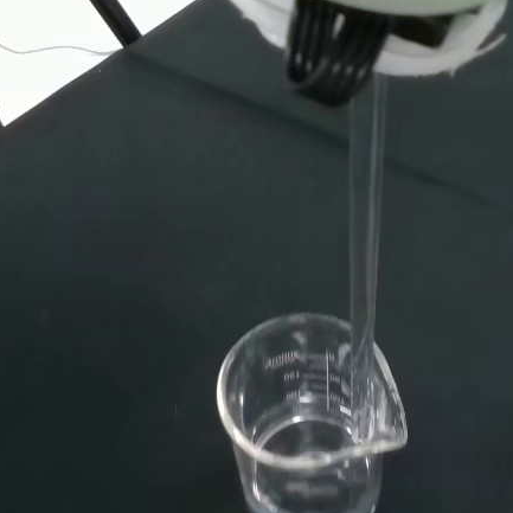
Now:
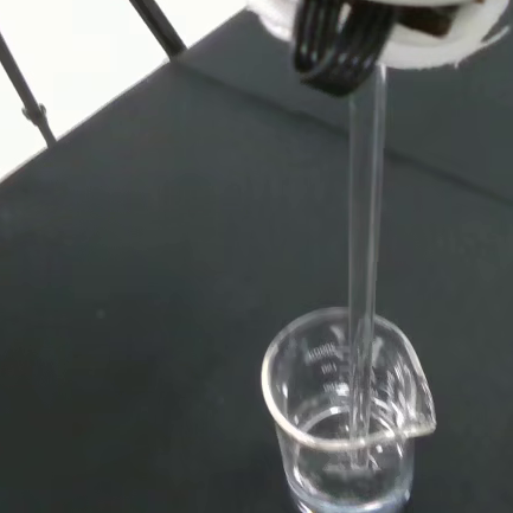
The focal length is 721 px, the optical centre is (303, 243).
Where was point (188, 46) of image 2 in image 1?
[145, 34]
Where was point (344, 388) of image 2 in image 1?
[308, 395]
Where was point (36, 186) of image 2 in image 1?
out of view
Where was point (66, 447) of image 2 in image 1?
[5, 463]
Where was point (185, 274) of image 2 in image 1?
[137, 274]
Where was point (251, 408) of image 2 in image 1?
[210, 415]
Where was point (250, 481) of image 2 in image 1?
[206, 498]
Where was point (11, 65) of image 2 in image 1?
out of view
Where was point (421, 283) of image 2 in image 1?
[388, 282]
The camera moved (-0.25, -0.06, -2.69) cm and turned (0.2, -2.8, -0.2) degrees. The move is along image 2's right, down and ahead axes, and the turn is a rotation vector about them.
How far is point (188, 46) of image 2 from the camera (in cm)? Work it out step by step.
In image 1: (145, 34)
Lens distortion: small
Without the rotation = (145, 34) rotated by (-0.2, 2.8, 0.2) degrees = (182, 38)
Shift in y = 38 − 46 = -8 px, too small to triangulate
Depth by eye ≈ 66.1 cm
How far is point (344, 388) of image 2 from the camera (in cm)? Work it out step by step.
In image 1: (308, 395)
Lens distortion: small
Without the rotation = (308, 395) rotated by (-0.2, 2.8, 0.2) degrees = (343, 398)
Shift in y = 398 − 388 = 10 px
Pixels from centre = 398 − 243 = 155 px
Depth = (focal length × move down − pixels from centre × move ahead) ÷ shift = (721 × (-0.06) − 155 × (-2.69)) ÷ 10 = (-43.26 − (-416.95)) ÷ 10 = 373.69 ÷ 10 = 37.4 cm
